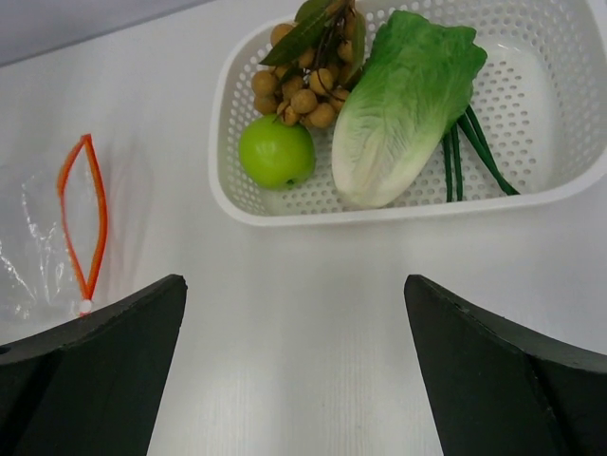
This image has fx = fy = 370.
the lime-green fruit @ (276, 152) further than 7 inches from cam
Yes.

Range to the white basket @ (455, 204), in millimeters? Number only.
285

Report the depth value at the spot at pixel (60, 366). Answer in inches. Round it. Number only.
3

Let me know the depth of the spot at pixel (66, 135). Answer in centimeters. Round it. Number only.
60

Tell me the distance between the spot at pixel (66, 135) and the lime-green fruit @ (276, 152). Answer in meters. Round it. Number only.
0.43

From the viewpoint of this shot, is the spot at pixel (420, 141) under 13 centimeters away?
No.

